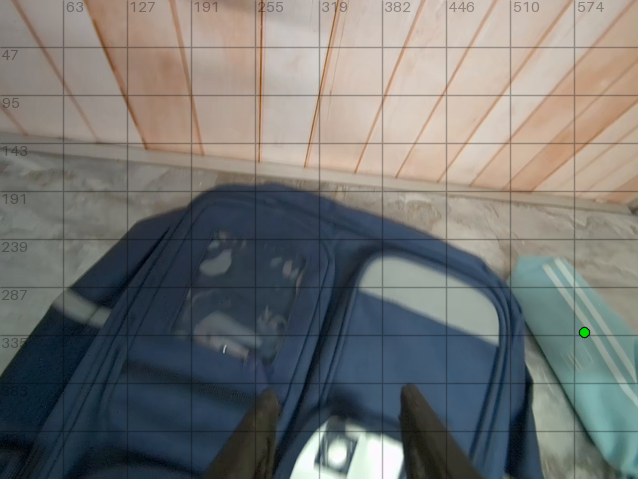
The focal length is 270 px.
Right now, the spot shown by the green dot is 35.4cm from the gripper tips.
